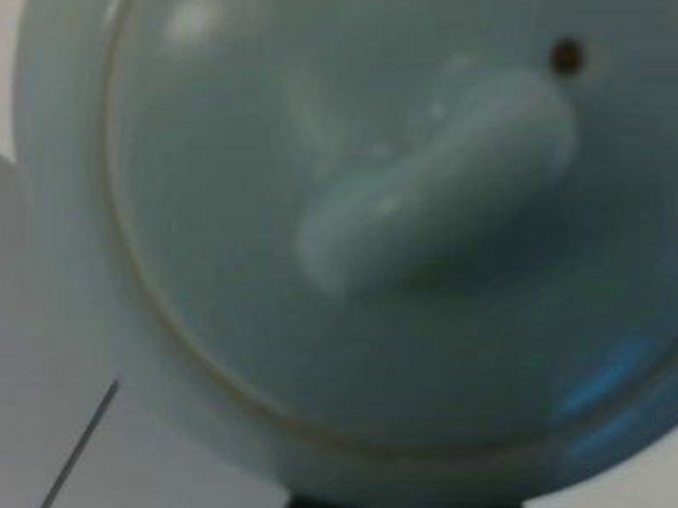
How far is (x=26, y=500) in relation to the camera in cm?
57.3

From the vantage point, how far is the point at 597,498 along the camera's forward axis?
386 millimetres

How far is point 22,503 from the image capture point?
57.2 centimetres

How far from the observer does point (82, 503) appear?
59.6cm
